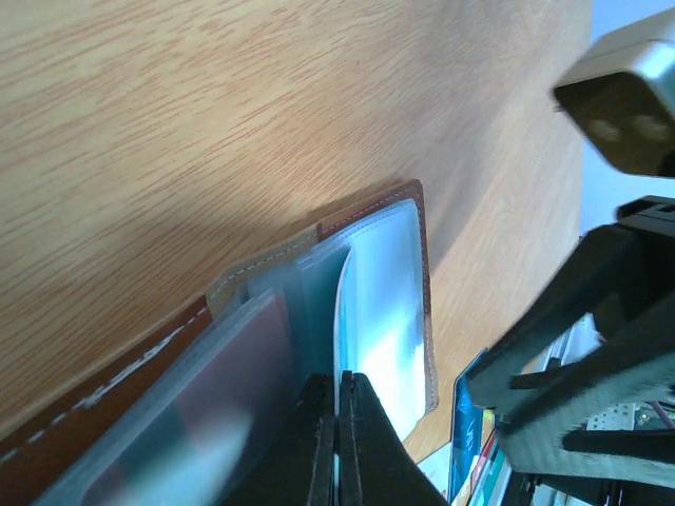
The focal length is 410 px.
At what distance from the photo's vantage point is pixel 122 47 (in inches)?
2.74

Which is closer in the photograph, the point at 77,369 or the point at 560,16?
the point at 77,369

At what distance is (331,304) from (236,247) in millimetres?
35

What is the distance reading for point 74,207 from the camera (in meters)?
0.07

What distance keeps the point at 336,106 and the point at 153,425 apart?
0.295 ft

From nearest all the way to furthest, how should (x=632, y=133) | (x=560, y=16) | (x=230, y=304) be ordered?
(x=230, y=304) < (x=632, y=133) < (x=560, y=16)

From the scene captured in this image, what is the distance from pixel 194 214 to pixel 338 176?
4.9 cm

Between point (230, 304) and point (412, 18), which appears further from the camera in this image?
point (412, 18)

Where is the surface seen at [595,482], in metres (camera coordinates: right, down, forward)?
(0.238, 0.212, 0.373)

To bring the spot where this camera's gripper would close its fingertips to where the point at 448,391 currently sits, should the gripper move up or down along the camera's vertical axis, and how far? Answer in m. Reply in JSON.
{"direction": "down", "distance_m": 0.042}

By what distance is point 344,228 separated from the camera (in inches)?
4.75

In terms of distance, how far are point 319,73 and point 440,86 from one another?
74 millimetres

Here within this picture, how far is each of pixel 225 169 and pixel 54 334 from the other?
1.76 inches

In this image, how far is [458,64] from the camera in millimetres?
174

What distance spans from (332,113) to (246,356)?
0.07 m

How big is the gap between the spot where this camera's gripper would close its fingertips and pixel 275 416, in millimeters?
20

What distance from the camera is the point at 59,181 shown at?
0.214 feet

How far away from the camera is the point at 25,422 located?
65 mm

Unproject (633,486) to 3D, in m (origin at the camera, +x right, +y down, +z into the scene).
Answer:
(0.259, 0.205, 0.354)

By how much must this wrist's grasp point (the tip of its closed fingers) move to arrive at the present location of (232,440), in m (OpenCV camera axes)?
(-0.024, 0.009, -0.003)

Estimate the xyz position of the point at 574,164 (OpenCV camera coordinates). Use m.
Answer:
(0.252, -0.089, 0.430)

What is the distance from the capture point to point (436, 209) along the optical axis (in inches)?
6.96

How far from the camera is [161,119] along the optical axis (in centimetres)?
7.7

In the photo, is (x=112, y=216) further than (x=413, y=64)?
No

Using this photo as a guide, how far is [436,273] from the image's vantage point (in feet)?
0.61

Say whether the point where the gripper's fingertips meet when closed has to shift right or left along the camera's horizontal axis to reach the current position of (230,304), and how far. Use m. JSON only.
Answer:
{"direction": "left", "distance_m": 0.024}

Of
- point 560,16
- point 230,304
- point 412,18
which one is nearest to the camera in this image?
point 230,304
